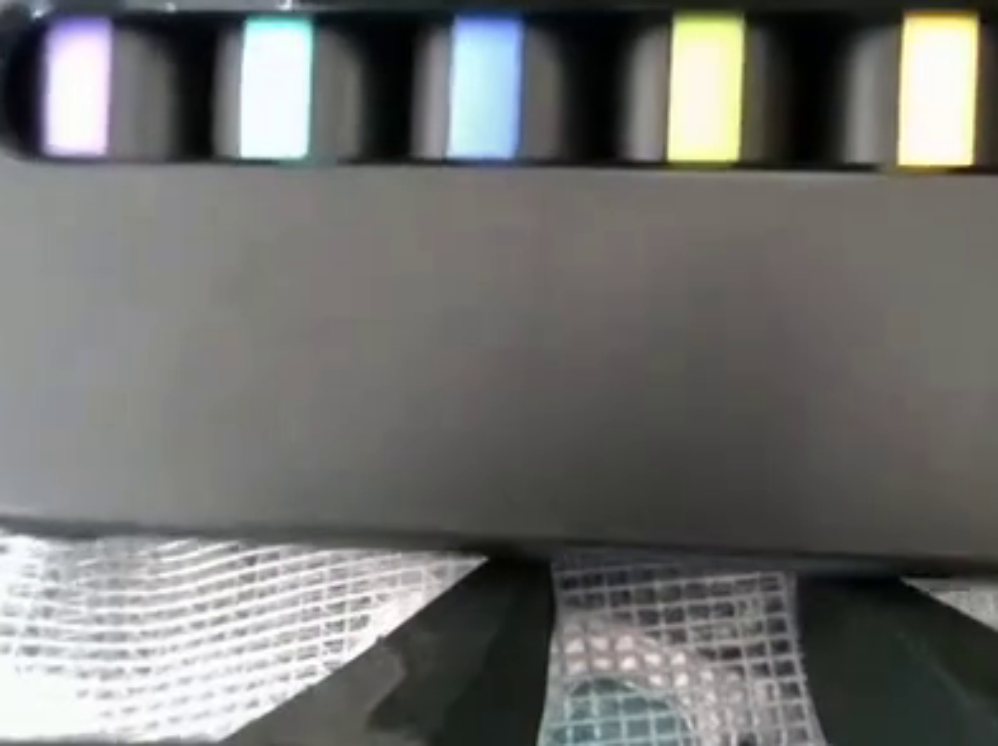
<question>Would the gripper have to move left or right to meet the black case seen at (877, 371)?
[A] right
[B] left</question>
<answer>[A]</answer>
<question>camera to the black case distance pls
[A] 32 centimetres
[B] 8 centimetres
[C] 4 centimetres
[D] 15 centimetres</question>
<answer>[B]</answer>
